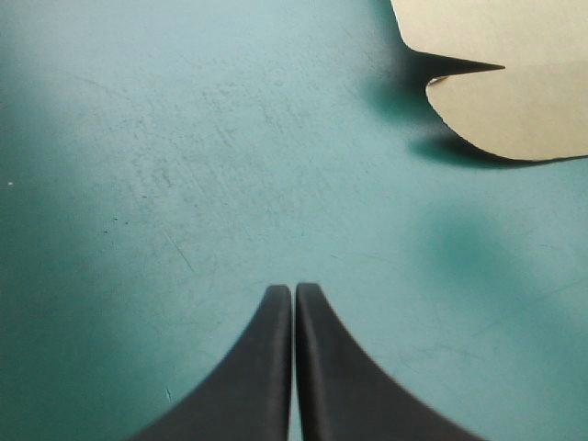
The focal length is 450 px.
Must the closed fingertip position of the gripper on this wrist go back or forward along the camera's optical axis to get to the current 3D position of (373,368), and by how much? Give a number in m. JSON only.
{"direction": "back", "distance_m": 0.042}

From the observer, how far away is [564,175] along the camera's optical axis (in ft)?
1.422

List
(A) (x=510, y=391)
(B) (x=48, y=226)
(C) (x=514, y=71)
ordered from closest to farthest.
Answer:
(A) (x=510, y=391)
(B) (x=48, y=226)
(C) (x=514, y=71)

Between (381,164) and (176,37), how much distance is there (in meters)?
0.296

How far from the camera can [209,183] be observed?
40.8 cm

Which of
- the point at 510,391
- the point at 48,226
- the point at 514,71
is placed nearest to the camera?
the point at 510,391

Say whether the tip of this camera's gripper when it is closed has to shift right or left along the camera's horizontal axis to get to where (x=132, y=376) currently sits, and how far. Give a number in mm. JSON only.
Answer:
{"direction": "left", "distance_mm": 106}

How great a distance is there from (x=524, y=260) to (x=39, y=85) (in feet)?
1.620

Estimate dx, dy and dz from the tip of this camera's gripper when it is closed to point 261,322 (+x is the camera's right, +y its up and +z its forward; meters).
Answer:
(-0.008, 0.006, -0.026)

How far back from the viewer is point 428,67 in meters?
0.529

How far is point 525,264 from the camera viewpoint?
1.217 feet

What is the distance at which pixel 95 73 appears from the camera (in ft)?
1.627

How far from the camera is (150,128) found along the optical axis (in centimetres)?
44.9

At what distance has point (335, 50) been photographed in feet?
1.777

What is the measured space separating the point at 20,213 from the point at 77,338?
129 millimetres

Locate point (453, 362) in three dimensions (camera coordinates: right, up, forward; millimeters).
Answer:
(113, -115, 319)

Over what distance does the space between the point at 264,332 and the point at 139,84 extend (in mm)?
452

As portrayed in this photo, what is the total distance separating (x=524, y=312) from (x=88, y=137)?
0.406 metres

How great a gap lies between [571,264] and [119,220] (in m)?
0.372

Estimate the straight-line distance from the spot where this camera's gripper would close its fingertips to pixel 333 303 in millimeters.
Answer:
229

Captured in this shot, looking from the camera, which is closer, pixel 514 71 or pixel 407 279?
pixel 407 279

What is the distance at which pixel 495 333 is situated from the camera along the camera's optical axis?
13.12 inches

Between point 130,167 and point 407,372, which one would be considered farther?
point 130,167

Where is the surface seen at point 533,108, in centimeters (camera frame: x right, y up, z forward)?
(24.3, 8.9, 45.9)

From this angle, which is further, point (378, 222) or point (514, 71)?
point (514, 71)

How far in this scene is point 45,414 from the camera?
0.288m

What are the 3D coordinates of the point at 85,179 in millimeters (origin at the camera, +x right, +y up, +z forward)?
(-181, 16, 406)
